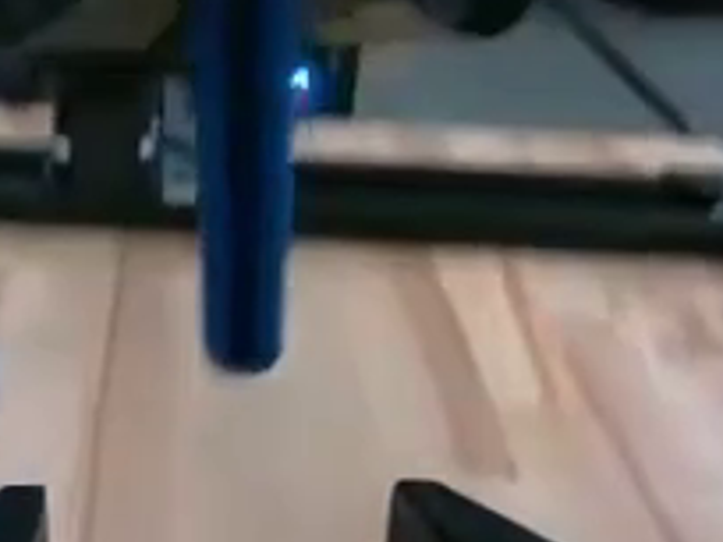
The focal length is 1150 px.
am i right that the spot at pixel (660, 93) is further from camera than the spot at pixel (590, 260)
Answer in JSON.
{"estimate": true}
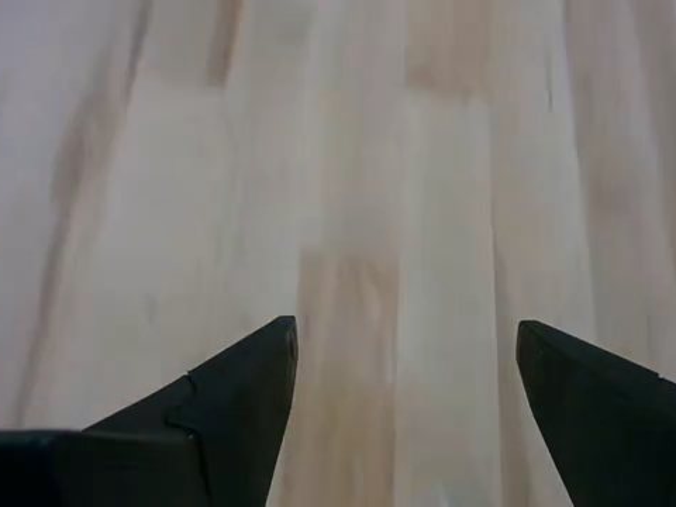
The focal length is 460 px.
am i right that the spot at pixel (524, 41) is further from camera than the spot at pixel (272, 409)
Answer in JSON.
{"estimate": true}
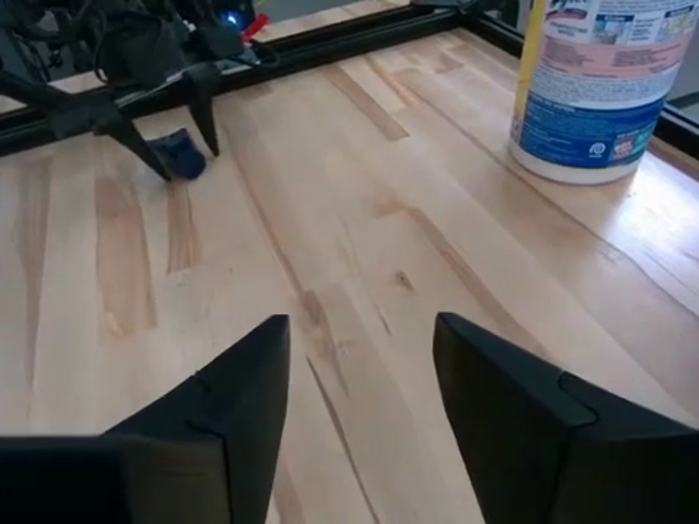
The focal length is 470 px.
am i right that the spot at pixel (488, 134) is further from camera than the spot at pixel (299, 45)
Answer in JSON.
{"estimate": false}
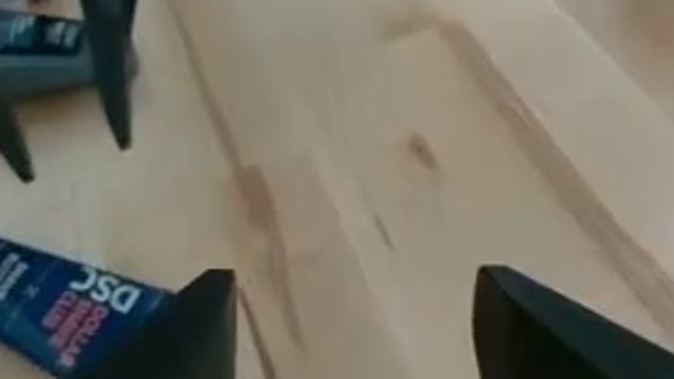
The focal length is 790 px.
am i right that the spot at pixel (521, 206) is further from camera than the spot at pixel (636, 18)
Answer in JSON.
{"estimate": false}
